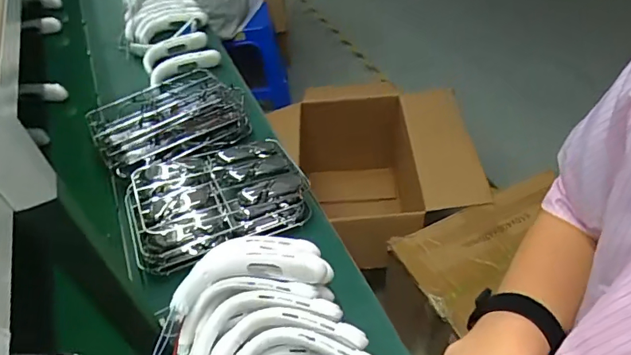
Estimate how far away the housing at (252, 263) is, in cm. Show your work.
Edges: (169, 305), (333, 269)
Real span ≈ 26.6 cm
Span in the image = √((333 - 169)² + (305 - 269)²) = 168 px
Focal length ≈ 450 px
Depth = focal length · real span / span in the image = 450 · 26.6 / 168 = 71.2 cm
